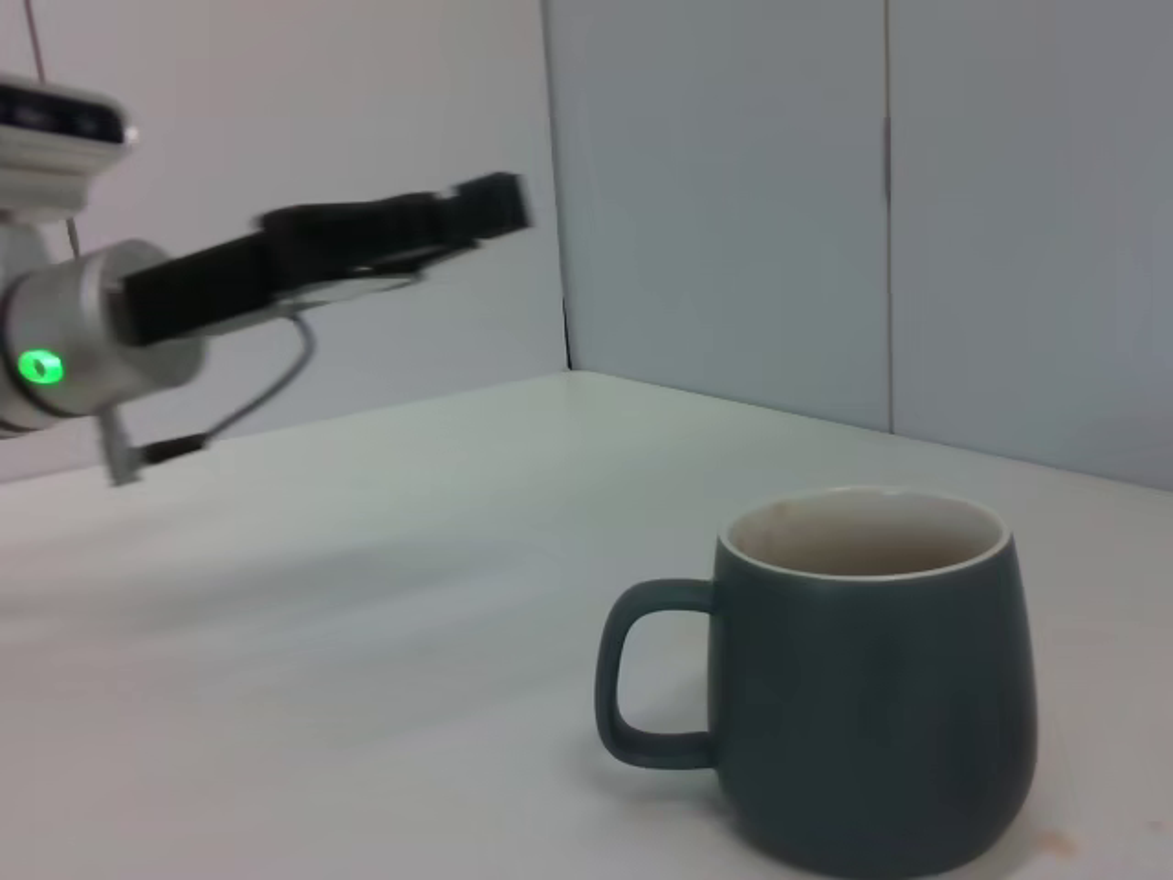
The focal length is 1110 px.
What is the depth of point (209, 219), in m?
0.875
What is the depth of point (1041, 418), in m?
0.652
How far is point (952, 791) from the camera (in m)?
0.295
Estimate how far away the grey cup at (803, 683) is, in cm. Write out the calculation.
True span ≈ 12.3 cm
Edges: (596, 683), (1034, 683)
Span in pixels = 1034 - 596 = 438 px
Depth = focal length * true span / span in pixels = 1110 * 12.3 / 438 = 31.2 cm
